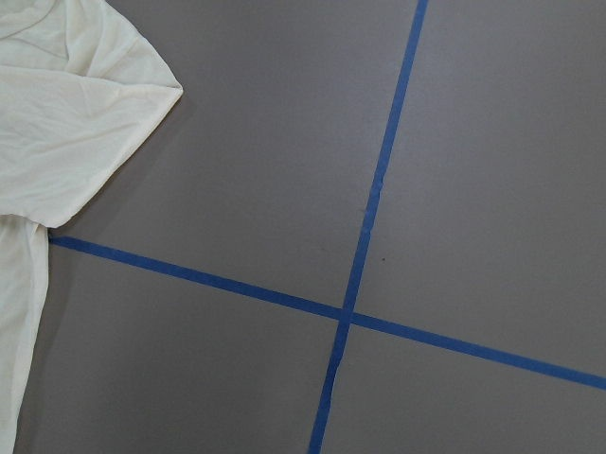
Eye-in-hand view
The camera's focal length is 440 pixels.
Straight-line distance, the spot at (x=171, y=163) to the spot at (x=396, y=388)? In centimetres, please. Looks like 28.0 cm.
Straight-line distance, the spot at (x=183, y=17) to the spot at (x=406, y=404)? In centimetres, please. Looks like 41.8 cm.
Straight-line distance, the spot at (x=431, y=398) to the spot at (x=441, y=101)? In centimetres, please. Looks like 27.4 cm.
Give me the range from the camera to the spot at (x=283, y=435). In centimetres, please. Approximately 35.4 cm.
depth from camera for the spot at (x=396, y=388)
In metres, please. Maybe 0.366 m.
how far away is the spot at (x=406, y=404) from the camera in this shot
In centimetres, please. Estimated at 36.4 cm.
